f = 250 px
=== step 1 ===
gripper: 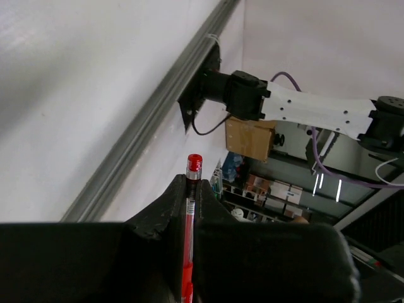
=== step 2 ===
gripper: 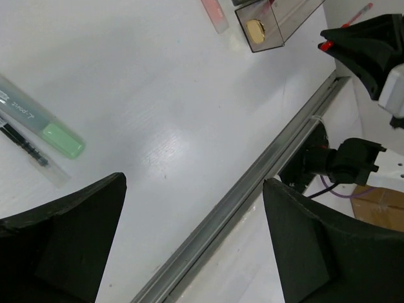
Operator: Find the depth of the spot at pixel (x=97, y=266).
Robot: about 11 centimetres
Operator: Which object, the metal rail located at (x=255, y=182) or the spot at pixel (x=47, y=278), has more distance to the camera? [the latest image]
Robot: the metal rail located at (x=255, y=182)
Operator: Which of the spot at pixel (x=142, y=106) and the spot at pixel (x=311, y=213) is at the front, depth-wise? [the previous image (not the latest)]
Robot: the spot at pixel (x=142, y=106)
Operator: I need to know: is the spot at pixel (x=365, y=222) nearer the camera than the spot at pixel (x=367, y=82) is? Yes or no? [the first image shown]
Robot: no
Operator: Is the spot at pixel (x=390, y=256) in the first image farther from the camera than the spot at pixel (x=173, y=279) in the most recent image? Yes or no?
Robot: no
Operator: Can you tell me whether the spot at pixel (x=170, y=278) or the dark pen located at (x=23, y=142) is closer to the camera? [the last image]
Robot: the dark pen located at (x=23, y=142)
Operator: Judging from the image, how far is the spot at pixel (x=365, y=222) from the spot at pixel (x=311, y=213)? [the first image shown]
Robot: about 90 centimetres
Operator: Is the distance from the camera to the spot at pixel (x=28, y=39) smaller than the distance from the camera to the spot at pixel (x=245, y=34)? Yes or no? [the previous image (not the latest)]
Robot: yes
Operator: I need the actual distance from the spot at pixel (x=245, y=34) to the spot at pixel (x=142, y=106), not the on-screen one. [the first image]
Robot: about 50 centimetres
